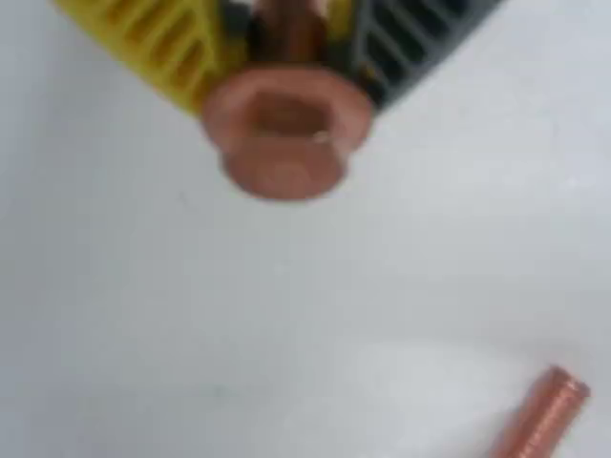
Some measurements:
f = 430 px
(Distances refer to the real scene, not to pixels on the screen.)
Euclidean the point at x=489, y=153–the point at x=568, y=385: 103 millimetres
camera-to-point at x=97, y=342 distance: 188 millimetres
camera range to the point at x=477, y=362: 184 millimetres
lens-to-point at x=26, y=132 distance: 197 millimetres
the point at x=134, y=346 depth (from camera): 187 millimetres
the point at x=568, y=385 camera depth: 182 millimetres
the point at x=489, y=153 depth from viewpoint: 191 millimetres
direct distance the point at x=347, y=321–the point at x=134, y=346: 93 millimetres
